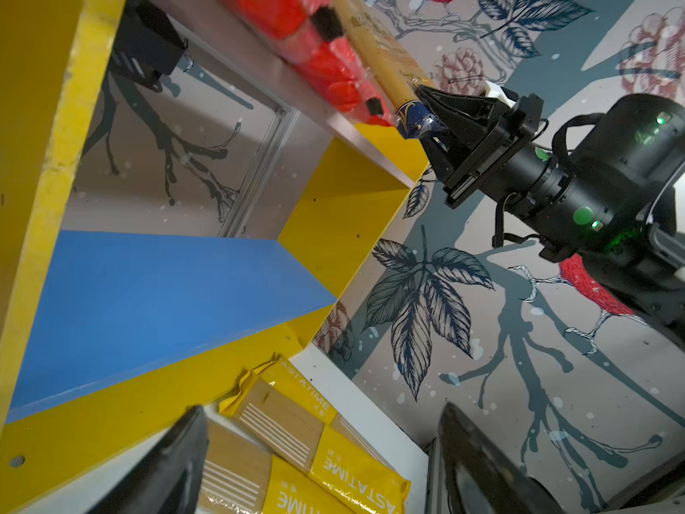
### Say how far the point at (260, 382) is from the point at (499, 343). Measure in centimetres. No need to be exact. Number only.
48

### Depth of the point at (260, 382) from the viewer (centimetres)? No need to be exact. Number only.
47

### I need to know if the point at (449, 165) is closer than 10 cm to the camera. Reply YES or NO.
NO

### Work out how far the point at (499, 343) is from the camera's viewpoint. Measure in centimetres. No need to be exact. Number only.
63

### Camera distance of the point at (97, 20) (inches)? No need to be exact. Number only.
4

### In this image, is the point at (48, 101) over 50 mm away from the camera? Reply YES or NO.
YES

